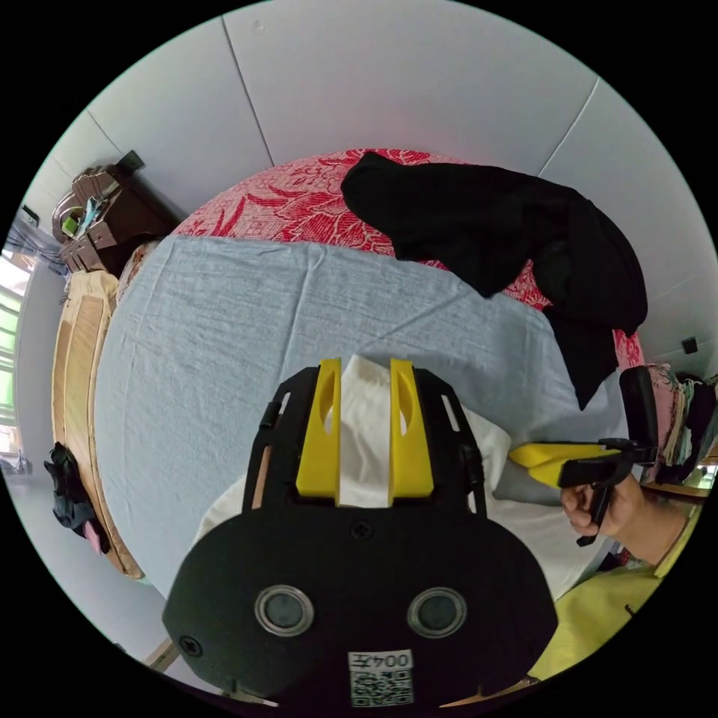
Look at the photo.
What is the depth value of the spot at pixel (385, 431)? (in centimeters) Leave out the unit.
22.3
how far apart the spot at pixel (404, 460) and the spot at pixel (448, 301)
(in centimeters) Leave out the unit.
22.6
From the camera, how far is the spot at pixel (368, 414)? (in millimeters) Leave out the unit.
225
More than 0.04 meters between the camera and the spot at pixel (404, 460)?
Yep
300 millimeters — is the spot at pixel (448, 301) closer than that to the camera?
Yep
